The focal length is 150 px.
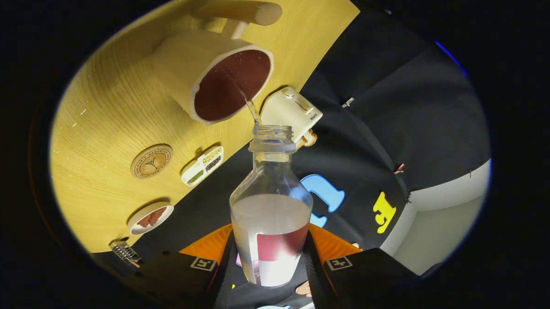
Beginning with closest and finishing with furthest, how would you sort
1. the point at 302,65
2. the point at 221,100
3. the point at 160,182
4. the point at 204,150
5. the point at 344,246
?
the point at 344,246 < the point at 221,100 < the point at 160,182 < the point at 204,150 < the point at 302,65

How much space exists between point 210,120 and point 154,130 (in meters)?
0.140

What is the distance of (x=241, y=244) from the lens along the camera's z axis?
3.71 inches

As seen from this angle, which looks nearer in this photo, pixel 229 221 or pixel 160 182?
pixel 160 182

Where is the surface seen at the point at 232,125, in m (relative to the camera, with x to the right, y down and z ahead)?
(-0.120, -0.096, 0.410)

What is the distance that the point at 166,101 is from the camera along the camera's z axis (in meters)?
0.163

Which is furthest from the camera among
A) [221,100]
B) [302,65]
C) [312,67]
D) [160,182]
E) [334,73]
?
[334,73]

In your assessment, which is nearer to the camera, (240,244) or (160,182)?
(240,244)

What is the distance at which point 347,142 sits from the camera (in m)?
0.908

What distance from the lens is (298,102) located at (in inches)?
16.35

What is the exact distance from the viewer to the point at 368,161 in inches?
36.28

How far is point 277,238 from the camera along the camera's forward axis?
3.34 inches

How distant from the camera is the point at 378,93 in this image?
722mm

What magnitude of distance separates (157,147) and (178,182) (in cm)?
20.0

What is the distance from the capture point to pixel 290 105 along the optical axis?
1.333ft

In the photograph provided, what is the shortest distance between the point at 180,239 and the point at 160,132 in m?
0.631

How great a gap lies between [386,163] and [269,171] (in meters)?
1.248

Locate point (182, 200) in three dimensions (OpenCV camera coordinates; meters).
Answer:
(-0.419, 0.234, 0.563)

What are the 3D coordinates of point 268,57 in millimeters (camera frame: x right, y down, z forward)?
(-5, -93, 101)

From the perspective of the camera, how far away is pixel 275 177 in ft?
0.317

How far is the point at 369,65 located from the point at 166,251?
109.9 cm

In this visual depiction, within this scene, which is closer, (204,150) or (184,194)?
(204,150)

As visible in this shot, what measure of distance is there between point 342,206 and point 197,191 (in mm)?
778
